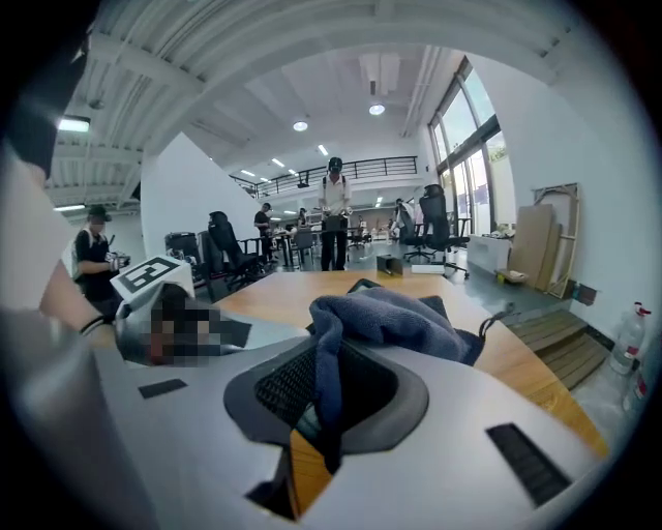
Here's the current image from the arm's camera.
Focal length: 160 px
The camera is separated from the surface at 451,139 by 9.8 ft.
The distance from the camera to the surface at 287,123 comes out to 15.0 ft.
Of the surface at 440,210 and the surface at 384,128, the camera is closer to the surface at 440,210.
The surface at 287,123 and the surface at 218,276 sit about 18.9 ft from each other.
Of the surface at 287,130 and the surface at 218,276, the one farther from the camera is the surface at 287,130.
